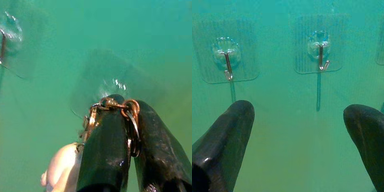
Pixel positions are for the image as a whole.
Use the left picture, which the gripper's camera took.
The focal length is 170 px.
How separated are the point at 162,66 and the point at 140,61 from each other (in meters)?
0.015

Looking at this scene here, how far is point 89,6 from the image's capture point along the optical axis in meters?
0.121

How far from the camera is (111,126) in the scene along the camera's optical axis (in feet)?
0.228

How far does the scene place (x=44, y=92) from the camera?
0.541 ft

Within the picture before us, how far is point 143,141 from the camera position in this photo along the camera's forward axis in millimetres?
67

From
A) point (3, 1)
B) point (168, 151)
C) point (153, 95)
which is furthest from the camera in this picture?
point (3, 1)

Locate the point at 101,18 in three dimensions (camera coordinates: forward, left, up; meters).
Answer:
(0.120, -0.004, 0.055)

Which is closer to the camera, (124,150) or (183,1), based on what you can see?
(124,150)

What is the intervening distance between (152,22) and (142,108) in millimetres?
59

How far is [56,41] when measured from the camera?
0.142m

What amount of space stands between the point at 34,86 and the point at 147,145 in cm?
13.4

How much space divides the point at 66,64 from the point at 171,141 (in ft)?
0.348

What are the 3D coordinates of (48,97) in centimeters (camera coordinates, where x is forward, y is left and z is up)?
(16.5, 4.5, -0.2)

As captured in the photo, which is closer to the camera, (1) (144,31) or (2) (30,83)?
(1) (144,31)

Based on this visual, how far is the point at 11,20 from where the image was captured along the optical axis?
15.6 cm

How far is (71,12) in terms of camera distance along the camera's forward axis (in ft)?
0.423

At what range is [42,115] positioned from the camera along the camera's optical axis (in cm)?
17.5

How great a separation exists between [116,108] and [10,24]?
0.131m

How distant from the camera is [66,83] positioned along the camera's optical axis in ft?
0.492

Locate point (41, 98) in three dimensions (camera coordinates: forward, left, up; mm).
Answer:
(169, 53, -3)

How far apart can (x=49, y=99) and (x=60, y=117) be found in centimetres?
2.0

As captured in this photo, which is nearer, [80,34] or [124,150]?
[124,150]

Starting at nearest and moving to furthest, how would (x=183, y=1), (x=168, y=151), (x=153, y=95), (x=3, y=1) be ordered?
(x=168, y=151) → (x=183, y=1) → (x=153, y=95) → (x=3, y=1)
